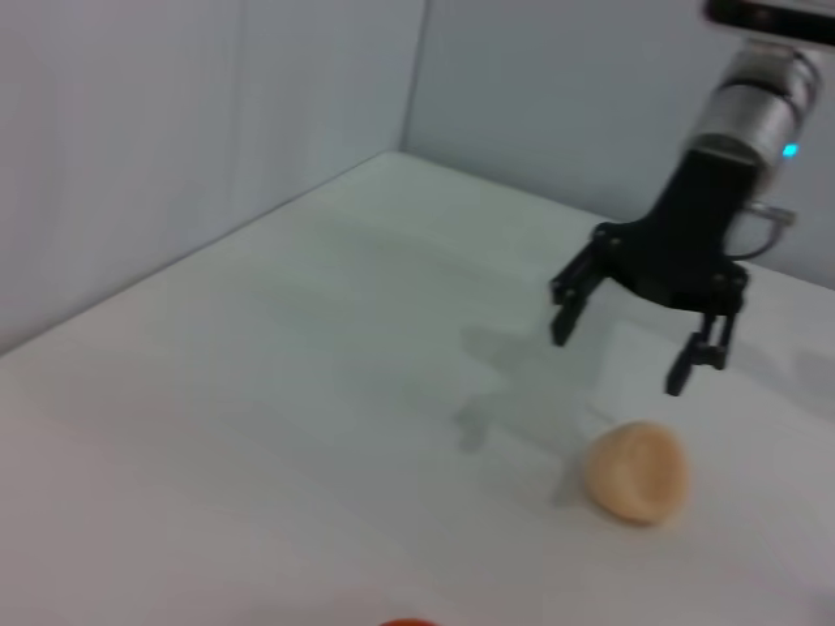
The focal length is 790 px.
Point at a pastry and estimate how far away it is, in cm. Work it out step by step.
Position in the image: (636, 472)
Edges: (582, 474), (688, 474)
Apparent size = 688 - 582 = 106 px
Physical size: about 5.7 cm
Distance from the camera = focal length * physical size / apparent size = 790 * 5.7 / 106 = 42.5 cm
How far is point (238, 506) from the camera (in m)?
0.396
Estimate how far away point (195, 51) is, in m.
0.527
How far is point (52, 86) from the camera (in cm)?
42.8
